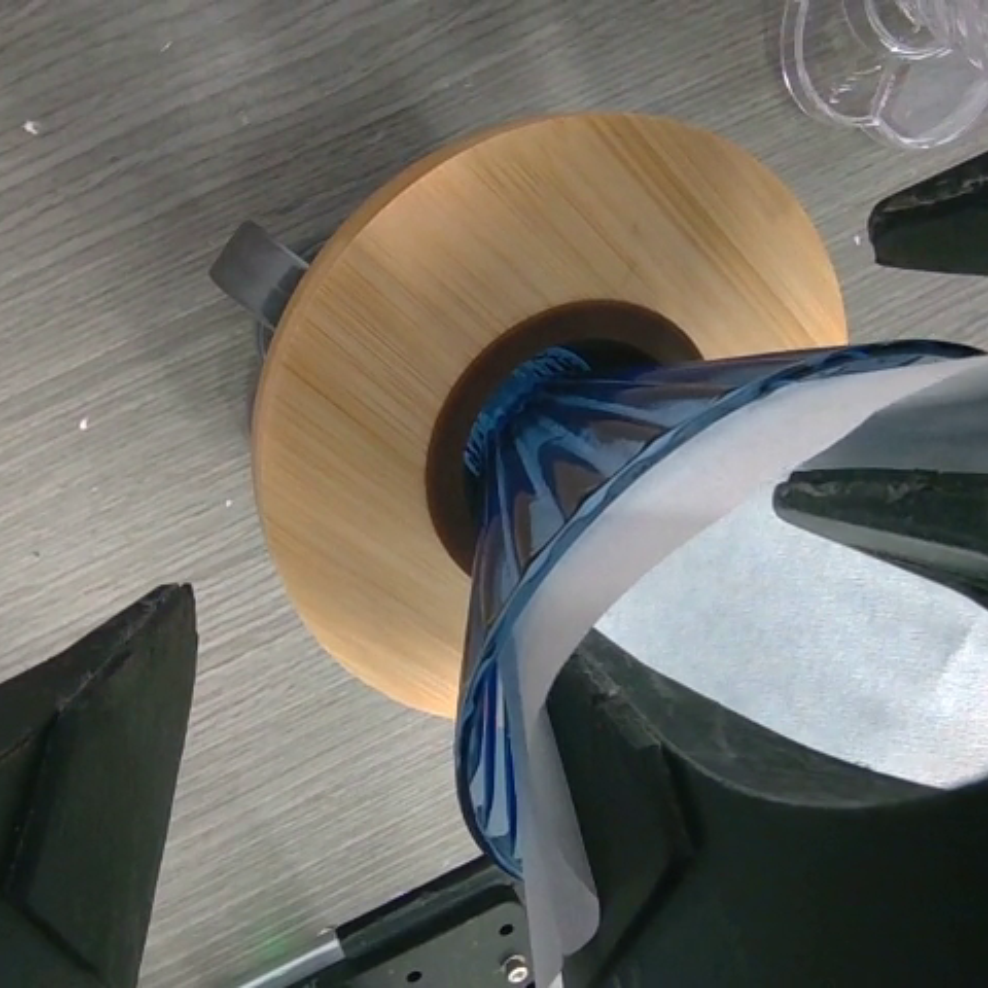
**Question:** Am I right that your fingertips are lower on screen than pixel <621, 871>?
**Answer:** No

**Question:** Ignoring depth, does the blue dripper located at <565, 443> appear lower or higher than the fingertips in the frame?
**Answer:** Higher

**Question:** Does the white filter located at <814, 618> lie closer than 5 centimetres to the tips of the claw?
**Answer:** No

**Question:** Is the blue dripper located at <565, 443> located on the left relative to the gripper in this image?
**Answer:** No

